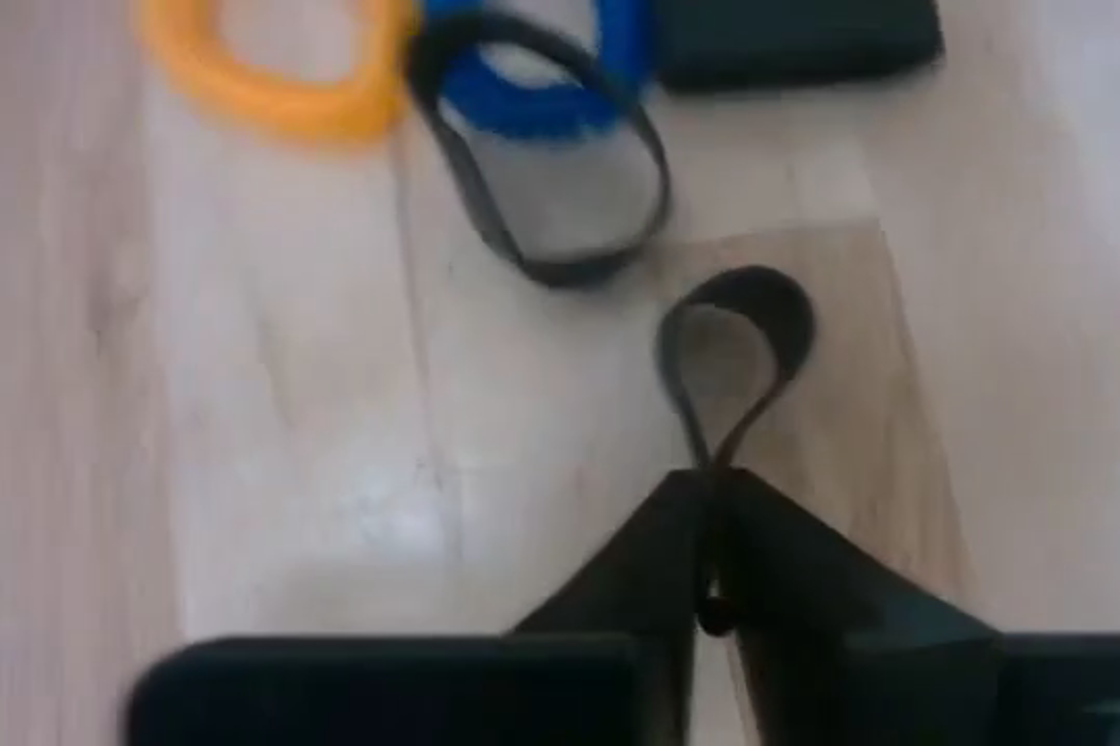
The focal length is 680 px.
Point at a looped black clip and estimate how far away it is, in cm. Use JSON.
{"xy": [587, 271], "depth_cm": 12.0}
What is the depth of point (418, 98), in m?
0.122
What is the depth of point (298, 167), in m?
0.125
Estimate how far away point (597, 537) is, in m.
0.115
